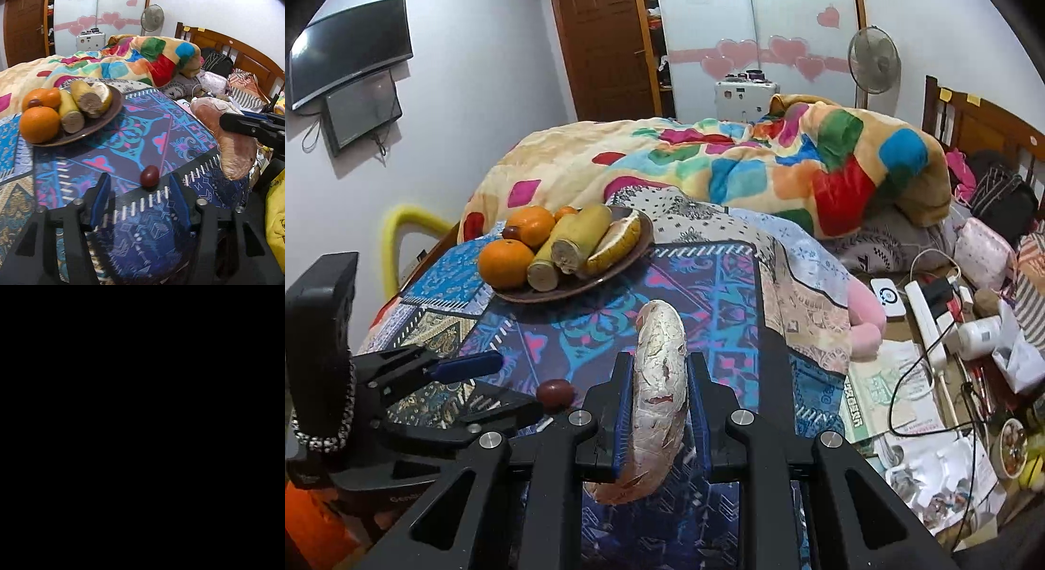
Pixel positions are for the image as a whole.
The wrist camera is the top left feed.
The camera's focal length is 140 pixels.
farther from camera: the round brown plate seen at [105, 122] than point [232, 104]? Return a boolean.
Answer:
False
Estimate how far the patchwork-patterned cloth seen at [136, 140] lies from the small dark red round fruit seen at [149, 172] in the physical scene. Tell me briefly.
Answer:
Just about 6.4 cm.
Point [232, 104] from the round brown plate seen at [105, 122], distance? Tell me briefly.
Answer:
Estimated: 71.2 cm.
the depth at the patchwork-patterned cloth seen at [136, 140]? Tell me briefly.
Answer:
I'd say 18.9 cm.
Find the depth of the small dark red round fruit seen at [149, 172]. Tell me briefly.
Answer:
About 13.8 cm from the camera.
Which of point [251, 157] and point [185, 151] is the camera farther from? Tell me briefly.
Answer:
Point [185, 151] is deeper.
